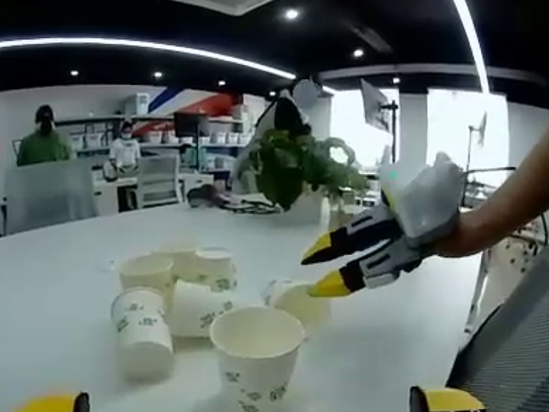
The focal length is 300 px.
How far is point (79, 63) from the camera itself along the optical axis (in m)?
3.909

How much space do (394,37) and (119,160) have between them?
4.463 m

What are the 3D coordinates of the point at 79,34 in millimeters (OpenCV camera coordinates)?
(-2402, -2377, 2823)

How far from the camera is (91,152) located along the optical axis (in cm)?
442.6

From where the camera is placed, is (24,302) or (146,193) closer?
(24,302)

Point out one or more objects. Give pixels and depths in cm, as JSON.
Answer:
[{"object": "upright open cup", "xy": [256, 358], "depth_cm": 18.1}, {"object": "white worktop", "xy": [3, 326], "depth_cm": 27.4}]

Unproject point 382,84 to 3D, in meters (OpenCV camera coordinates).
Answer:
(2.208, -2.533, 5.492)

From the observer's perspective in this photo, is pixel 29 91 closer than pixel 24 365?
No

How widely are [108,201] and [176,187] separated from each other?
0.749 meters

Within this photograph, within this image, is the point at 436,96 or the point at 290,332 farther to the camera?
the point at 436,96

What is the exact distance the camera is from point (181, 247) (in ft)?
1.335

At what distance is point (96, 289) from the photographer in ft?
1.419

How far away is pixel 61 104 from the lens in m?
4.032

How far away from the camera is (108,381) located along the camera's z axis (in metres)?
0.229

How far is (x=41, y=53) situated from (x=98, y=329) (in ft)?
16.272

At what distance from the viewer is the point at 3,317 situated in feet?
0.967

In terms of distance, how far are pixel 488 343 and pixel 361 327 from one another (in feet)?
0.575

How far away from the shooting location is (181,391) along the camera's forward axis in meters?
0.233
